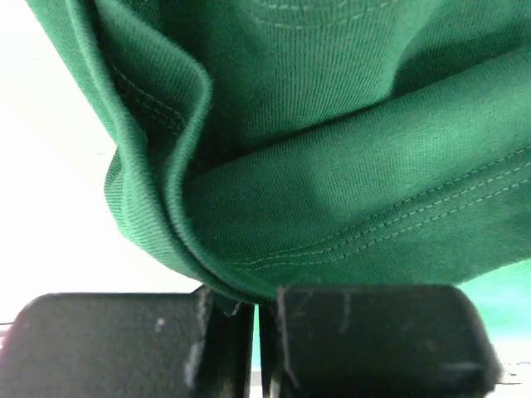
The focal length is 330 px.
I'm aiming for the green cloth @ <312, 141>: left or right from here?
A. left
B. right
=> B
